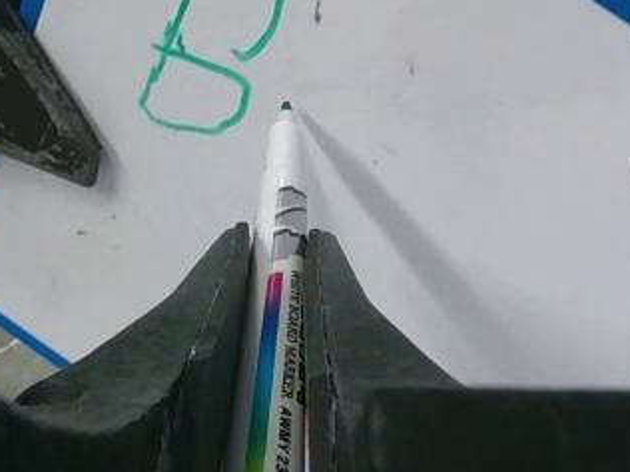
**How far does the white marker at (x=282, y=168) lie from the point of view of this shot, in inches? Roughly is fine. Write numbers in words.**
Seven inches.

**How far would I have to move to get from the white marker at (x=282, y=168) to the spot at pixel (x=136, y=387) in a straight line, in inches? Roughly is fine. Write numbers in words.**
Four inches.

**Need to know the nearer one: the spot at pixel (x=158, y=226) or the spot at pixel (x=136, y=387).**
The spot at pixel (x=136, y=387).

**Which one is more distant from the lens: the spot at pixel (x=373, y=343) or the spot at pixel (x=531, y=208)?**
The spot at pixel (x=531, y=208).

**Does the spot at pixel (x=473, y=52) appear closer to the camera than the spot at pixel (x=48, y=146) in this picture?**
Yep.

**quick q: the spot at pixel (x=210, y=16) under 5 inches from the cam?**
Nope.

